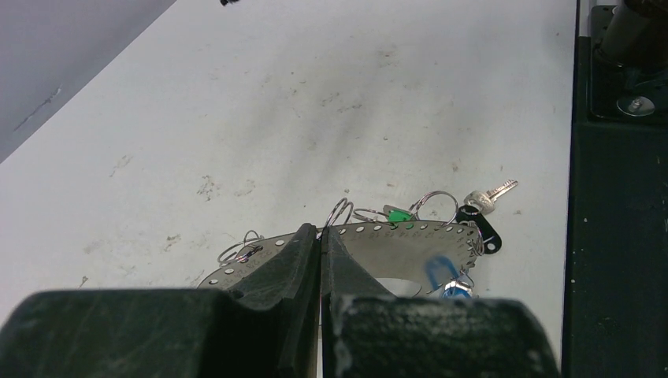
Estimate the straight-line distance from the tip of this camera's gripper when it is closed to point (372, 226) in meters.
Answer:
0.029

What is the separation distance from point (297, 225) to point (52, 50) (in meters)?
0.555

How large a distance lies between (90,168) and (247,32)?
317 millimetres

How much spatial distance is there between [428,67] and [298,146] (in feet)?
0.640

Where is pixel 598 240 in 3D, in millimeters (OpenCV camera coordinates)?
(213, 38, 270)

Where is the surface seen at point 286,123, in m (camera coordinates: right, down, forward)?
(-0.056, -0.086, 0.418)

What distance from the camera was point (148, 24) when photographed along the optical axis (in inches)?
26.36

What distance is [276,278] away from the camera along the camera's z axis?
0.086m

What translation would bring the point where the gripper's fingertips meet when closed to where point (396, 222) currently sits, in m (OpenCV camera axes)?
(0.037, -0.002, 0.020)

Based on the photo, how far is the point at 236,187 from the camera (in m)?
0.375

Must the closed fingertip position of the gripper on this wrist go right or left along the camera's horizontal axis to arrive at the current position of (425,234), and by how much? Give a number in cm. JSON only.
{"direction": "right", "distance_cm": 5.6}

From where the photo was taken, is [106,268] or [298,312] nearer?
[298,312]

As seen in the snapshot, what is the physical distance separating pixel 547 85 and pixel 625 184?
0.454ft

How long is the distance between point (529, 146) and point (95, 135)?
1.818 ft

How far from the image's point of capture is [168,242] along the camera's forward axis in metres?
0.349

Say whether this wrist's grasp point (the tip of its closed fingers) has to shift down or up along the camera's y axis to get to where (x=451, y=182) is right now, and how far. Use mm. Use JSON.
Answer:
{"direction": "up", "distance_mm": 27}

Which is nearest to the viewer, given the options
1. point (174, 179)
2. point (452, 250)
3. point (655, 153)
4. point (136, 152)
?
point (452, 250)

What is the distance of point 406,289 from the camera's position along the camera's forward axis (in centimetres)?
27.6

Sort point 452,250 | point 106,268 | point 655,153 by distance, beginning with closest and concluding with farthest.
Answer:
point 452,250 < point 655,153 < point 106,268

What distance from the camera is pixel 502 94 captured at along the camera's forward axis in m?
0.378

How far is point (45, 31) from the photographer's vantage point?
0.541 m

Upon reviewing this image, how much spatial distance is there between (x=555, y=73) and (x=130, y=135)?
1.774ft

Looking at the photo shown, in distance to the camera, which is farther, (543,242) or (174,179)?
(174,179)

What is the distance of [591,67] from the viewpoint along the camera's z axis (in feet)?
1.206

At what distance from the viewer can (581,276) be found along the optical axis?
0.258 meters

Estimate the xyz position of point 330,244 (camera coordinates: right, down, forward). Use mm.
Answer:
(-1, 17, 116)

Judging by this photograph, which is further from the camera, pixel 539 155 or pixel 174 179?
pixel 174 179
